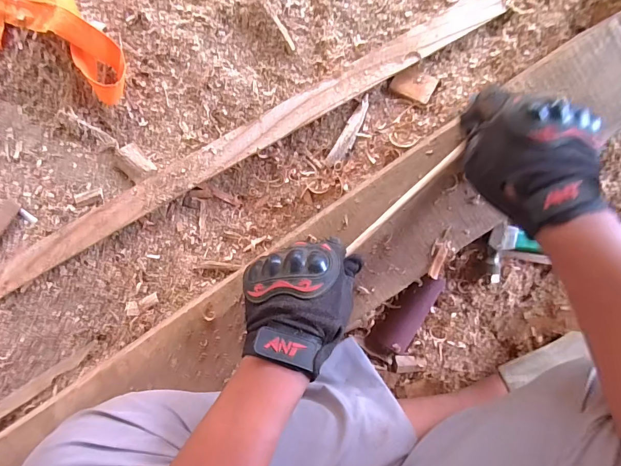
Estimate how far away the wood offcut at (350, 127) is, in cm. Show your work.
Endpoints: (368, 94), (327, 166)
Actual size: about 10.4 cm
Size in the image = sqrt((368 - 327)^2 + (166 - 94)^2) = 83 px
Focal length: about 380 px
Depth = focal length * actual size / size in the image = 380 * 10.4 / 83 = 47.6 cm
